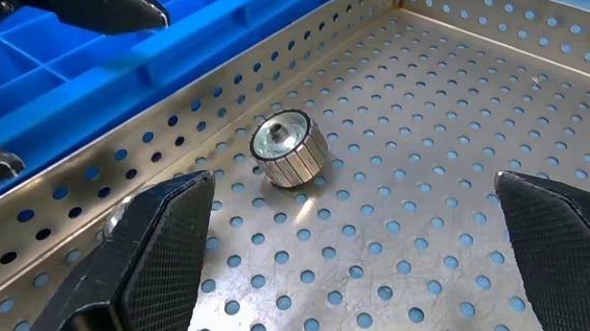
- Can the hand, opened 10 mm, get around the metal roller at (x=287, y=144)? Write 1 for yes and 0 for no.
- 0
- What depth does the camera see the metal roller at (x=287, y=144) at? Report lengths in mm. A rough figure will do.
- 200 mm.
